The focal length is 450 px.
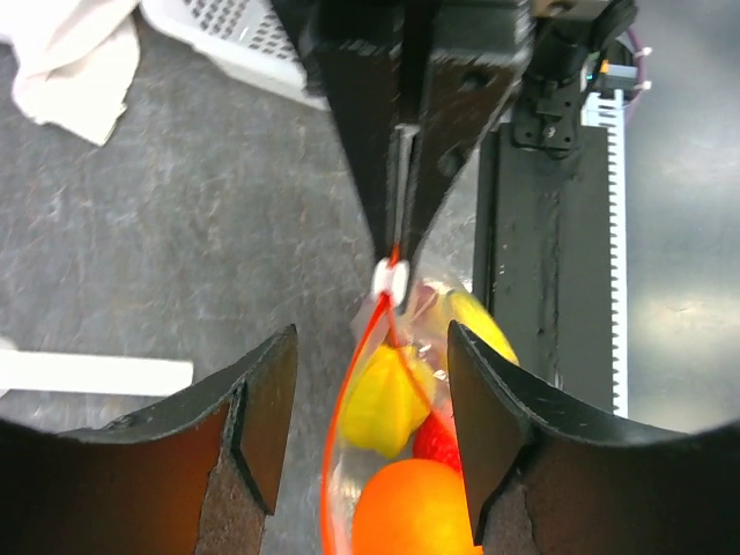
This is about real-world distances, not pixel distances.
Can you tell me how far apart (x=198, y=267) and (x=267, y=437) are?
13.56 inches

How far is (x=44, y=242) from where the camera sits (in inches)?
16.52

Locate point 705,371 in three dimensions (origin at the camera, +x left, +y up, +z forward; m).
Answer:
(-0.306, -0.086, 0.416)

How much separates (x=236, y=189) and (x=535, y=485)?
0.419 metres

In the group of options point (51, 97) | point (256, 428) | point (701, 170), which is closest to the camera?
point (256, 428)

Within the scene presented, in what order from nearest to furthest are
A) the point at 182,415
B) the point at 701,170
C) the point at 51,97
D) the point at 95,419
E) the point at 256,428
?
1. the point at 182,415
2. the point at 256,428
3. the point at 95,419
4. the point at 51,97
5. the point at 701,170

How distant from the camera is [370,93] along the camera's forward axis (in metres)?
0.114

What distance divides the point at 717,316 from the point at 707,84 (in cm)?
25.1

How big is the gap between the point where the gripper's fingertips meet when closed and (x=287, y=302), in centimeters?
27.9

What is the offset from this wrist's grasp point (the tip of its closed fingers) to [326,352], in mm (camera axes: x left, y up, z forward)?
(43, -47, 259)

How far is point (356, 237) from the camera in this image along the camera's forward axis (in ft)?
1.417

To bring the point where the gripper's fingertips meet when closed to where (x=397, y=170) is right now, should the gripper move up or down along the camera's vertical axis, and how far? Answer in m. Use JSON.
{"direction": "up", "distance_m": 0.053}

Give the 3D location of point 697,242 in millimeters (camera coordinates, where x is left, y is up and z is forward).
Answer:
(-317, 37, 443)

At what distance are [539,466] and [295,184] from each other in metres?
0.405

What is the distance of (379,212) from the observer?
0.154 metres

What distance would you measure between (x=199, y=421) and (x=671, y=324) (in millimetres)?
467

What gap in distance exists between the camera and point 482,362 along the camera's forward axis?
0.369 feet

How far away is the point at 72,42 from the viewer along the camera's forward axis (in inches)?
16.57

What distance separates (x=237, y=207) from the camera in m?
0.434

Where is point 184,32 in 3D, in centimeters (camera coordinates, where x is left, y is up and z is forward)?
(15.1, 19.4, 35.3)

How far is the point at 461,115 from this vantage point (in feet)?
0.387

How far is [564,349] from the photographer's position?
0.416 meters

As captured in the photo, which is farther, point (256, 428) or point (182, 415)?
point (256, 428)

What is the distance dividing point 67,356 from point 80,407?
48 mm

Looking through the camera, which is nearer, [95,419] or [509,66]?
[509,66]

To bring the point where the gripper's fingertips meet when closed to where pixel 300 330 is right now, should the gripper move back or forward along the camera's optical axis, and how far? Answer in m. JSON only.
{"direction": "forward", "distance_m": 0.263}

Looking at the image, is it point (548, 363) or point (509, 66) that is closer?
point (509, 66)
